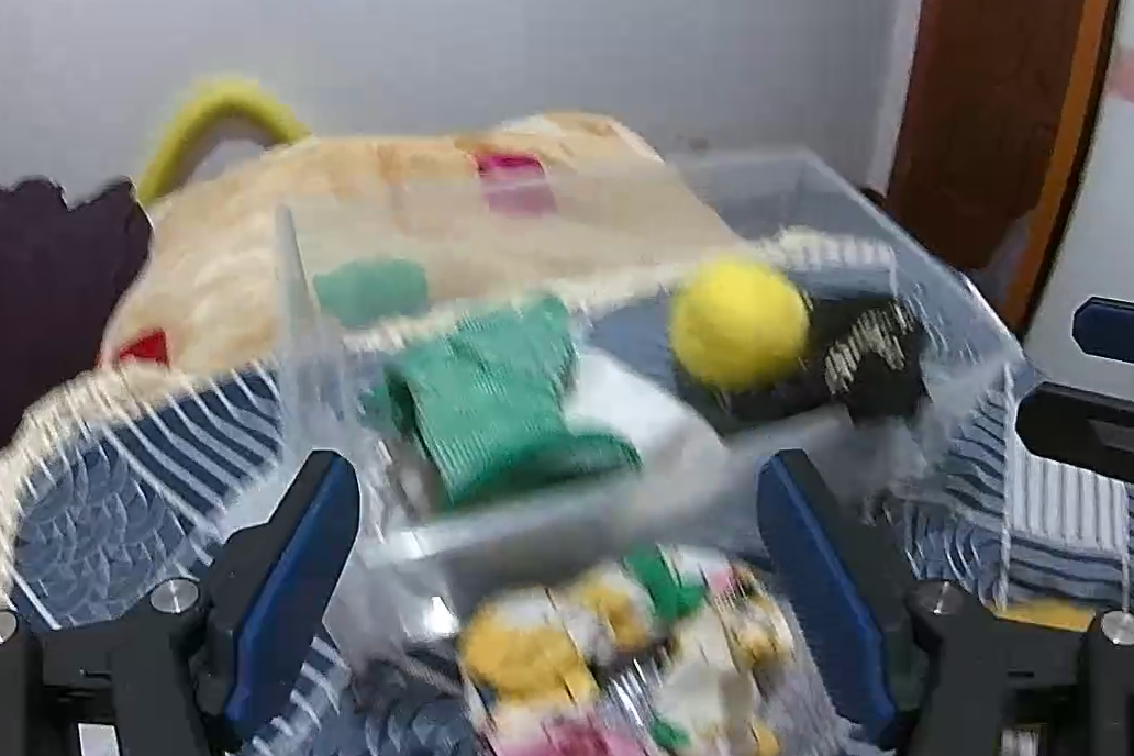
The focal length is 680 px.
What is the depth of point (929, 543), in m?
0.230
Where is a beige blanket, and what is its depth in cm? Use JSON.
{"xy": [362, 203], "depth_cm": 26.3}
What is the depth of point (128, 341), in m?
0.540
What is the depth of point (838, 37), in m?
1.993
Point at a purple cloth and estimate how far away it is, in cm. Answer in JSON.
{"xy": [33, 301], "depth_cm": 53.1}
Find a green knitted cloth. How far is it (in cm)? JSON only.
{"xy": [495, 400], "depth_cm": 19.2}
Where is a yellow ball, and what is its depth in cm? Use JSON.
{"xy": [738, 319], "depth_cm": 22.2}
